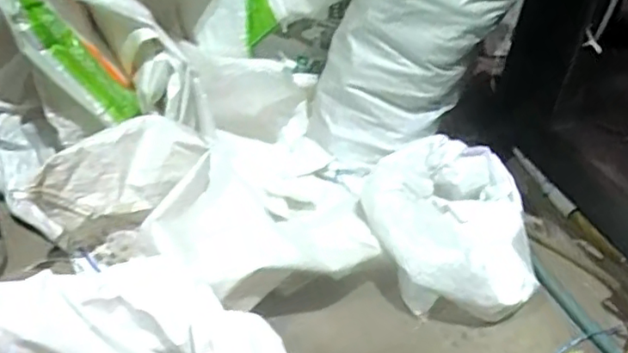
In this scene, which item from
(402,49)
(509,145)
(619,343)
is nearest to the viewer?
(619,343)

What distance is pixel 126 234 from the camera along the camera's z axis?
40.32 inches

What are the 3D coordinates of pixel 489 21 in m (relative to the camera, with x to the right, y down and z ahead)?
(0.314, -0.277, 1.091)

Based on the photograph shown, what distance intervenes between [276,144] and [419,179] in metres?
0.440

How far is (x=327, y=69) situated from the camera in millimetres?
1239

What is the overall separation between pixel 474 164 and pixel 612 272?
332 mm

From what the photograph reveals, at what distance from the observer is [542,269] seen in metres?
1.101

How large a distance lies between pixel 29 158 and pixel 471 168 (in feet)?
2.719

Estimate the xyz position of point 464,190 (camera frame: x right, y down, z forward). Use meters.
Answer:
(0.288, 0.027, 1.161)

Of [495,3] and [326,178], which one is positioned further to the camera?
[326,178]

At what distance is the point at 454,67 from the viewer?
1.133 m

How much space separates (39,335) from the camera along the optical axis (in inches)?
21.36

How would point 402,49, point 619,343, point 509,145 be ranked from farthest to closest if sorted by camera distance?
point 509,145 > point 402,49 > point 619,343

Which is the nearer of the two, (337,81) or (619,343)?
(619,343)

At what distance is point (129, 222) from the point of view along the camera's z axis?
1.005 meters

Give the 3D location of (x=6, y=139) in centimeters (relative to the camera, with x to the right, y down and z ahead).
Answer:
(-58.2, -6.9, 115.1)

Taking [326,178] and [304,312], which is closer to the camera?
[304,312]

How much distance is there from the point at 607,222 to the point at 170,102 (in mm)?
829

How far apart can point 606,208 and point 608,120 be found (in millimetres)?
235

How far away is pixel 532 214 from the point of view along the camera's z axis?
4.054ft

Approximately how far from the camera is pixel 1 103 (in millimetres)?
1189

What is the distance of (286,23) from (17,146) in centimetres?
56.7

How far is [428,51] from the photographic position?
113.4 cm
